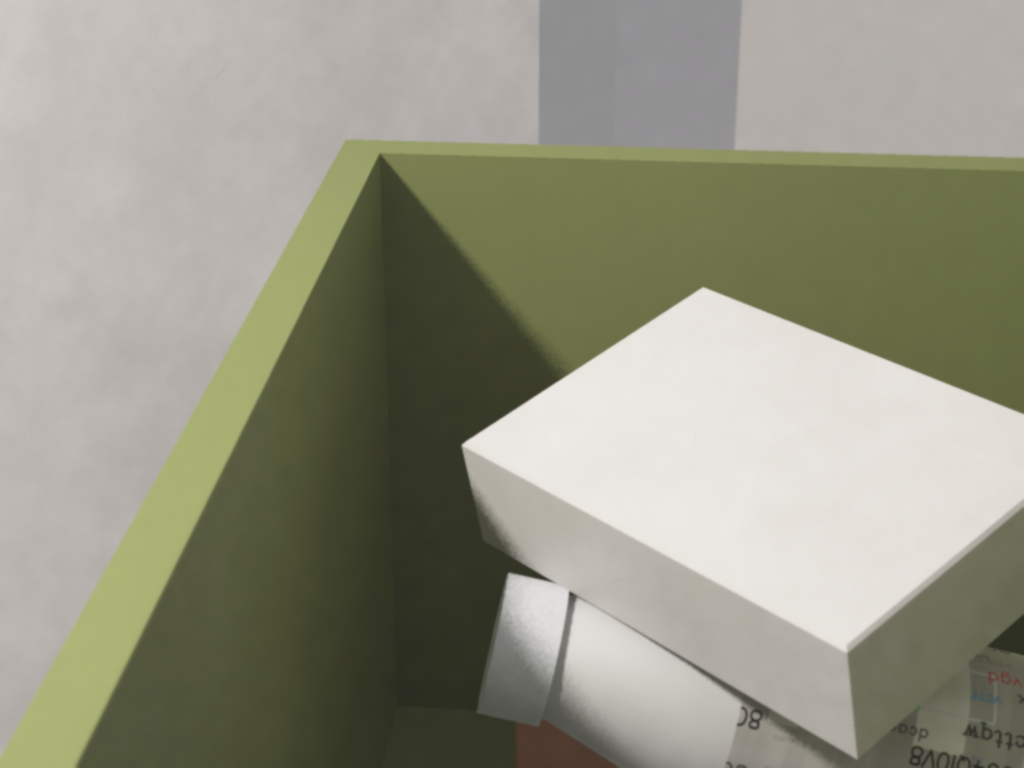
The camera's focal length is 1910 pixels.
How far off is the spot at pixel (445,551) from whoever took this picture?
528 mm

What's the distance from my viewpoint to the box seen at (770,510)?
366 mm

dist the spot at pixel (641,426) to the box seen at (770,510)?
41 mm

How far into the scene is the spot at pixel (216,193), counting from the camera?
902 mm

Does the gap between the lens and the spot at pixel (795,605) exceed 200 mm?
yes

